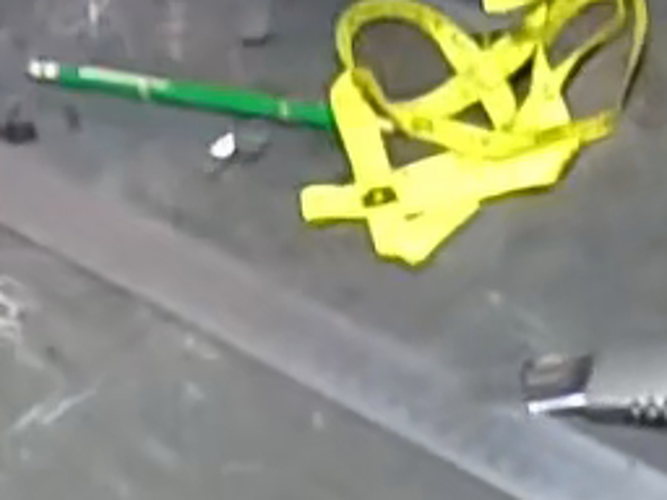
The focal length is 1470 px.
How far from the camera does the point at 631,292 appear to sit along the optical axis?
0.480 m

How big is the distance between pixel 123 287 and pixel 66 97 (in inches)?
4.19

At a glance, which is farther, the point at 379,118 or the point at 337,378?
the point at 379,118

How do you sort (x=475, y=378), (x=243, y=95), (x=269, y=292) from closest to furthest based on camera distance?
(x=475, y=378) < (x=269, y=292) < (x=243, y=95)

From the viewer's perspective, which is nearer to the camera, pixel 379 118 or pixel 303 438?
pixel 303 438

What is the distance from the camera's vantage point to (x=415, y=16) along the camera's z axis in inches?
23.02

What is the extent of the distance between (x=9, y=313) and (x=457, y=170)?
0.167 meters

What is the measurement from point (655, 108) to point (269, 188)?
0.146 meters

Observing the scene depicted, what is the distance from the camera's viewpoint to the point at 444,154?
0.535m

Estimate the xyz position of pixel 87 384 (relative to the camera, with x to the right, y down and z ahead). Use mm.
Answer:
(-82, 45, 510)

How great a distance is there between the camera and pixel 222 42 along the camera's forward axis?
2.012 feet

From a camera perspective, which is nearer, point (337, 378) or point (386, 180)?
point (337, 378)

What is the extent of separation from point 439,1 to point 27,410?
0.234 m

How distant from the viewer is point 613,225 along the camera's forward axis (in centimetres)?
50.2

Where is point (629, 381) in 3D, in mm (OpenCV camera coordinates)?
(92, 41, 455)

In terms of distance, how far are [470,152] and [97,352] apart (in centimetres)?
14.8

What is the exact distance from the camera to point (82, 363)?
0.516m

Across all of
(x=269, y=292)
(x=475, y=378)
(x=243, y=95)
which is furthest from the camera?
(x=243, y=95)

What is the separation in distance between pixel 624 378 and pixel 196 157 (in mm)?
196

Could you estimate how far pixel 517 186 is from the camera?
52.3cm

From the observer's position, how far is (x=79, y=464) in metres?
0.485

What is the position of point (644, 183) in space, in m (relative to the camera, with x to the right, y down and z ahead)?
(0.110, -0.023, 0.512)
